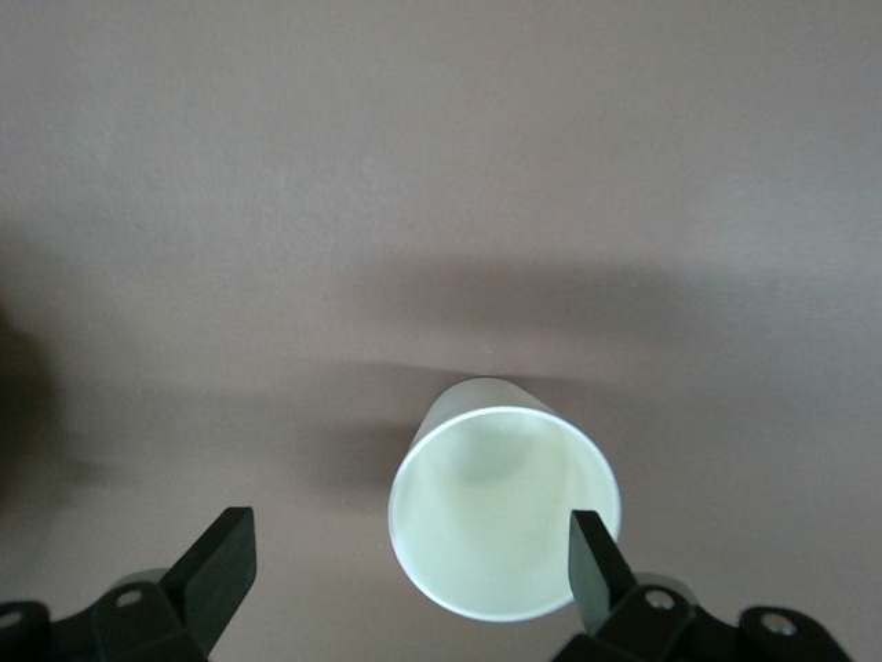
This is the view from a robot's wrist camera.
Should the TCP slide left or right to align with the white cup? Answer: It's right for the white cup.
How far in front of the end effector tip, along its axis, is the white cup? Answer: It's 9.1 cm.
